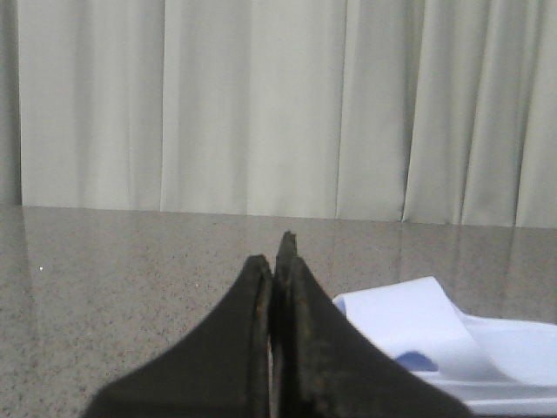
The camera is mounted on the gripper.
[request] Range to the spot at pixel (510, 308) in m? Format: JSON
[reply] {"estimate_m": 0.430}
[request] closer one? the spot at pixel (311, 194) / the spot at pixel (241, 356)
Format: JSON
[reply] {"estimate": "spot at pixel (241, 356)"}
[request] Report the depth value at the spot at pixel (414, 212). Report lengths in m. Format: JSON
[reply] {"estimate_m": 0.756}
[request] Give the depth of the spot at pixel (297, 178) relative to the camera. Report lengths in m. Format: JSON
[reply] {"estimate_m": 0.758}
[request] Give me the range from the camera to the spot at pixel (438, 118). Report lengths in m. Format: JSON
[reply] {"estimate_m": 0.718}
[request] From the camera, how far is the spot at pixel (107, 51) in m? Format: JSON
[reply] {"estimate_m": 0.728}
